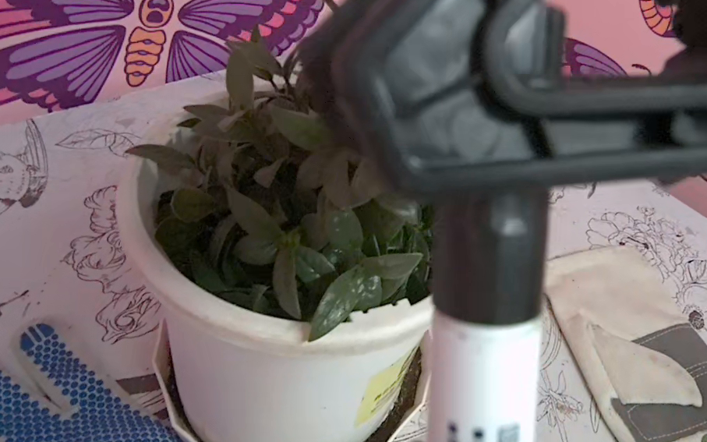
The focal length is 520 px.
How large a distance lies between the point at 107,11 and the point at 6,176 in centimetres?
14.8

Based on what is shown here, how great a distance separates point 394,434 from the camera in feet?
1.05

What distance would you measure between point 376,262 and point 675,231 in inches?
18.10

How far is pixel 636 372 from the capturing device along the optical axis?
1.216 ft

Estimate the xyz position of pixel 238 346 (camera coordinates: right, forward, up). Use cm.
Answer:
(-4.1, 22.5, -4.5)

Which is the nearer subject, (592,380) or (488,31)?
(488,31)

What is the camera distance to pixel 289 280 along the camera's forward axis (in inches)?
8.12

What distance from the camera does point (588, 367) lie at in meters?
0.37

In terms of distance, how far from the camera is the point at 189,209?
21.9cm

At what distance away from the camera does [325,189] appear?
0.653ft

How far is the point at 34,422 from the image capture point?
316 millimetres

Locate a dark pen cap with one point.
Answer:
(489, 253)

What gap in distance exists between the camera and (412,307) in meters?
0.22

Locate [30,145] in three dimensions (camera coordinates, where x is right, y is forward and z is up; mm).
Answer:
(-239, 463, 58)

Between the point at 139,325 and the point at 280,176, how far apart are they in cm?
18.6

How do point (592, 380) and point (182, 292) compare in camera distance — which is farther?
point (592, 380)

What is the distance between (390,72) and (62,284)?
381 millimetres

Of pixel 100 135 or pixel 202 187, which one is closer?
pixel 202 187
